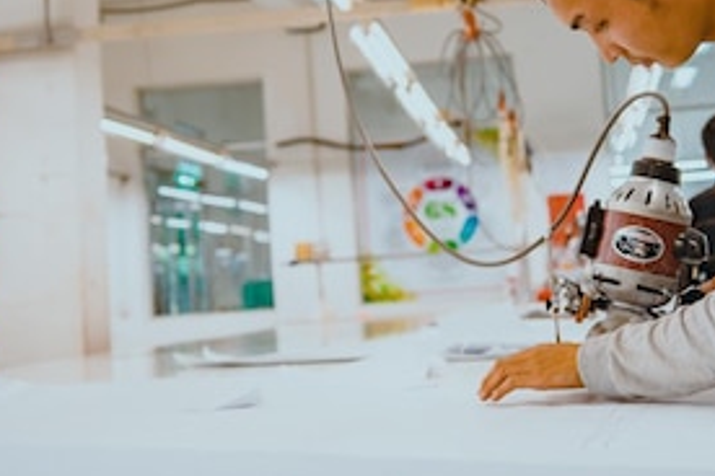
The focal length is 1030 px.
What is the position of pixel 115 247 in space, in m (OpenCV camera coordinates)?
(-2.45, 0.07, 10.65)

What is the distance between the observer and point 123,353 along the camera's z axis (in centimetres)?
414

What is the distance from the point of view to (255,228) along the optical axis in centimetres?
1102

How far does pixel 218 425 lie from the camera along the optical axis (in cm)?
114

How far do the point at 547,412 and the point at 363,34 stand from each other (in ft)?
13.7

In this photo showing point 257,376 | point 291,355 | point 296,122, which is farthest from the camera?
point 296,122

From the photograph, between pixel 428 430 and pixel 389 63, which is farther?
pixel 389 63

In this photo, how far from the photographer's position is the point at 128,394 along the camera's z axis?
1796 mm

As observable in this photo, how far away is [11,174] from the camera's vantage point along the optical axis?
446 centimetres

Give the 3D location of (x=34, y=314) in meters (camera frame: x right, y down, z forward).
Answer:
(-1.34, 0.31, 4.43)

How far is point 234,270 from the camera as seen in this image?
1104cm

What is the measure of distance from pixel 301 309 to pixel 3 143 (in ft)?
18.8

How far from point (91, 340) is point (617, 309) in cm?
329

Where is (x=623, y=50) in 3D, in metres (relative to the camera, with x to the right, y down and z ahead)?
(0.38, -0.27, 1.45)

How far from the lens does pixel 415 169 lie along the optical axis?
10.0m

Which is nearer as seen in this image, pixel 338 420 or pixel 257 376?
pixel 338 420

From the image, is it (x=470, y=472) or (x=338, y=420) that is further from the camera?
(x=338, y=420)

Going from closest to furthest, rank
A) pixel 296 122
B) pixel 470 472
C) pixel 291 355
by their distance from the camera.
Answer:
pixel 470 472
pixel 291 355
pixel 296 122

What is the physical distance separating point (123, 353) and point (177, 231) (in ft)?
23.0

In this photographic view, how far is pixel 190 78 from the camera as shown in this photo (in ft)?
33.8

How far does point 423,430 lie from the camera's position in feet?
3.36

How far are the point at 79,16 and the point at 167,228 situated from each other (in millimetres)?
6548

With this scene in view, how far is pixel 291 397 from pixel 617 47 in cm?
73
